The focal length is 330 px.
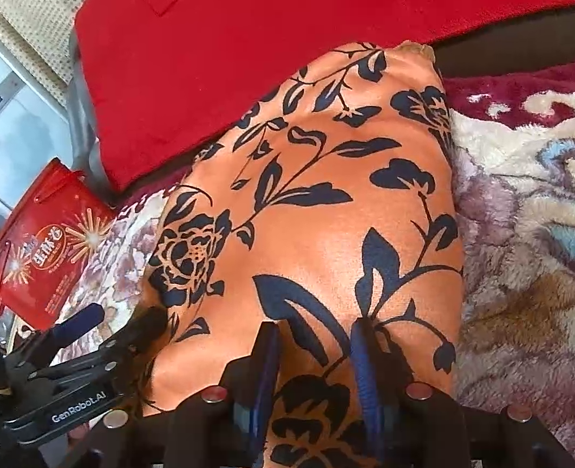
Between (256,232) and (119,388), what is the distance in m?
0.111

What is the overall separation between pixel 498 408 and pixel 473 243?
85 millimetres

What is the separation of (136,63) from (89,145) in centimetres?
55.7

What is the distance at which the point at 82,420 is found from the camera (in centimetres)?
13.1

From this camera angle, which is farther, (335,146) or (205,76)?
(205,76)

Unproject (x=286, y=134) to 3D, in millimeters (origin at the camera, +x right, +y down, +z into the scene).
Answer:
(-1, -64, 207)

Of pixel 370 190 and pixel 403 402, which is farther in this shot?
pixel 370 190

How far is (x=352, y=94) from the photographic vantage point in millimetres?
195

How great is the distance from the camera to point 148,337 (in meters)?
0.191

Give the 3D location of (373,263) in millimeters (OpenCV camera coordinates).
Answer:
(33, 11, 126)

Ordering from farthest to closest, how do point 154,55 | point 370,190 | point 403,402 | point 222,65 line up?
point 154,55, point 222,65, point 370,190, point 403,402

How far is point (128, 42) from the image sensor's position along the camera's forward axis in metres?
0.527

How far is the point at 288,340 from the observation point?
0.419 feet

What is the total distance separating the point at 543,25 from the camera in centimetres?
18.6

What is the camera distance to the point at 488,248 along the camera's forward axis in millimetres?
144

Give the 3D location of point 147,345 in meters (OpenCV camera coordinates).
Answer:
(-0.089, 0.069, 0.188)

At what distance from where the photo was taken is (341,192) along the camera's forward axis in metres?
0.148

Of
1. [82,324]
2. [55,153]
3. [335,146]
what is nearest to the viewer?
[335,146]

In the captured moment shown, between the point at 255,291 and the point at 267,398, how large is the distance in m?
0.063

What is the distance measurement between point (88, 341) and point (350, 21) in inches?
19.13

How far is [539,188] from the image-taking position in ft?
0.462

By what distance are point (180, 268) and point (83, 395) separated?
4.12 inches

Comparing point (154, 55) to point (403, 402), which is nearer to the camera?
point (403, 402)
